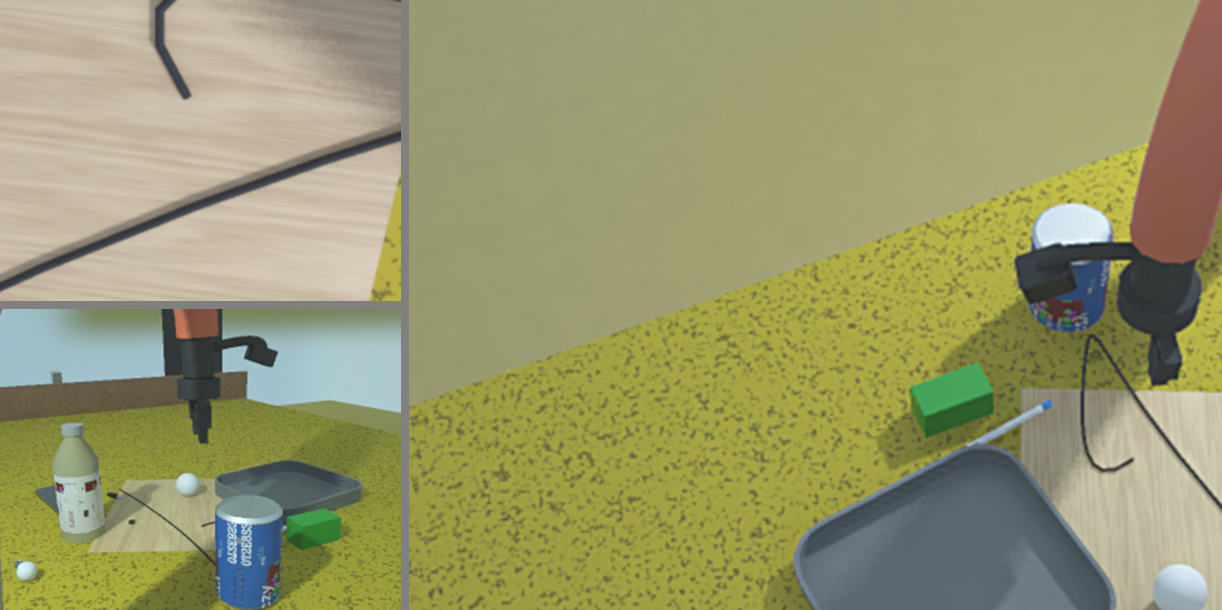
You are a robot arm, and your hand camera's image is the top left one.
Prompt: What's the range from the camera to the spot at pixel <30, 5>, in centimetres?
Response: 25.0 cm

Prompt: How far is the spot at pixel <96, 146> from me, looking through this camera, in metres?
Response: 0.268 m

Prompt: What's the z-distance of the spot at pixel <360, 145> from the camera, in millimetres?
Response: 263 mm

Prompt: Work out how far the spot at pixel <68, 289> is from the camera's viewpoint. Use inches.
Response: 11.4 in

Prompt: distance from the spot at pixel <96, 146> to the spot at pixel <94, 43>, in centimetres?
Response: 3.5 cm

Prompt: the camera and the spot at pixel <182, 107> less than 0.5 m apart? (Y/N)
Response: Y

